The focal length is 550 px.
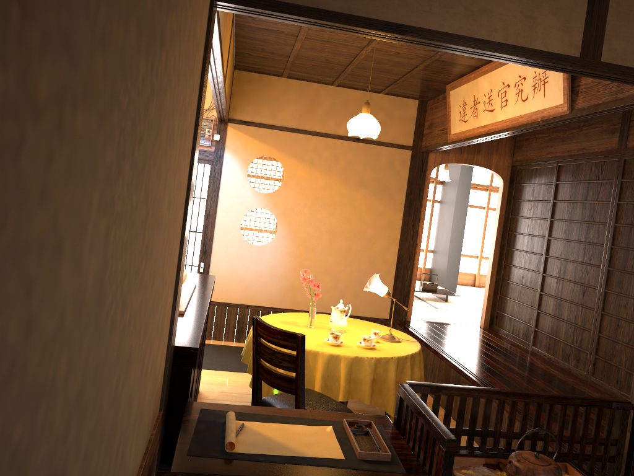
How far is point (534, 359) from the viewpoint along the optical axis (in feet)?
17.8

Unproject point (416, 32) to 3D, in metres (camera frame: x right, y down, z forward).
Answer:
(0.43, -0.82, 2.39)

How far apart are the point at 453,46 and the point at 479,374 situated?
3.07 metres

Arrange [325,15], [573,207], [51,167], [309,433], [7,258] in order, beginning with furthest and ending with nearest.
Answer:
[573,207] > [325,15] > [309,433] > [51,167] > [7,258]

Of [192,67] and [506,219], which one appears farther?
[506,219]

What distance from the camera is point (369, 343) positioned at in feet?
12.9

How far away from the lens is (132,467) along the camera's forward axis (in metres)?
1.59

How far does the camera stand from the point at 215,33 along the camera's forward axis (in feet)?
8.94

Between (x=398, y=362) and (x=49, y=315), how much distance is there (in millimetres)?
3426

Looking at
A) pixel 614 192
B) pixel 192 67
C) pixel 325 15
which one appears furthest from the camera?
pixel 614 192

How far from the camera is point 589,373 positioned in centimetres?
481

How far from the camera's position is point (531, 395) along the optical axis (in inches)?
98.7

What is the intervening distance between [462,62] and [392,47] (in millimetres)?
654

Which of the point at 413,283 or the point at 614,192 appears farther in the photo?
the point at 413,283

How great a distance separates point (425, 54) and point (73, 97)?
440 centimetres

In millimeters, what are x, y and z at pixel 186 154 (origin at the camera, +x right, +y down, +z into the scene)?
(-475, -244, 1991)

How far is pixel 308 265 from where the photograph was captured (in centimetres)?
632

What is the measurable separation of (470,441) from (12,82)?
250 cm

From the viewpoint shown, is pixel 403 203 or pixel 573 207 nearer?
pixel 573 207

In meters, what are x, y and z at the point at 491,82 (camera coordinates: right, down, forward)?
(1.46, -1.17, 4.60)

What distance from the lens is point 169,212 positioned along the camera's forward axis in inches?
67.4

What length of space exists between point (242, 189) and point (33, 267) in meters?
5.65

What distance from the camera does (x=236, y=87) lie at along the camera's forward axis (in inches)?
240
